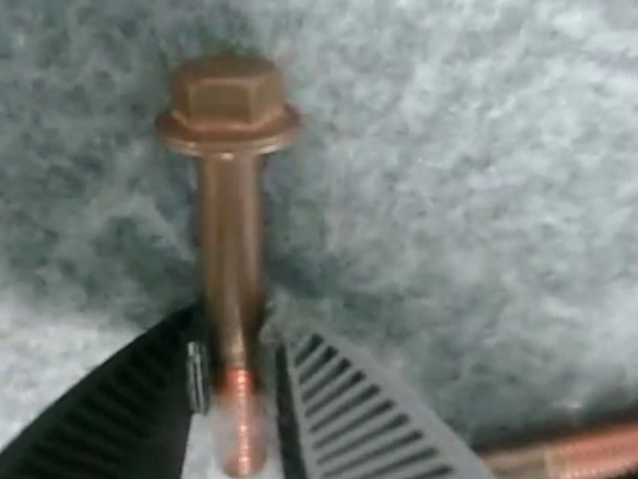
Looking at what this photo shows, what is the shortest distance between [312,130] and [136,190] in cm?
3.1

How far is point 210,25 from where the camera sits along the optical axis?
102mm

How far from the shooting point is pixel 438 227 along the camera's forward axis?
11.7 cm

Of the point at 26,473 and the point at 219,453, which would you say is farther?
the point at 219,453

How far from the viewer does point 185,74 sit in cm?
9.5

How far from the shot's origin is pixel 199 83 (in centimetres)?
9.2

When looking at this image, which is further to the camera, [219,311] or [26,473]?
[219,311]

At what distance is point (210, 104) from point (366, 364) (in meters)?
0.046

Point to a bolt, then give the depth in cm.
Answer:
(228, 192), 10.1 cm

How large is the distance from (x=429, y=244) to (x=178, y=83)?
0.050 m

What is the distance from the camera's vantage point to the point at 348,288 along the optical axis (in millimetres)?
121

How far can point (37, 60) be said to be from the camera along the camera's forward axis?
10.2cm

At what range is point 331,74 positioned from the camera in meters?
0.106

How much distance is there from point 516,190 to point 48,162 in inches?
3.00

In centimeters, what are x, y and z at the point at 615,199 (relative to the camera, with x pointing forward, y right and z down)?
(11.7, 4.8, -0.7)

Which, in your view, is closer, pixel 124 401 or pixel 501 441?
pixel 124 401

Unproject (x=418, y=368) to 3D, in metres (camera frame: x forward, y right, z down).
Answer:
(0.129, 0.018, 0.023)

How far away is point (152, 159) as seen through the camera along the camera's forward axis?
4.32 inches
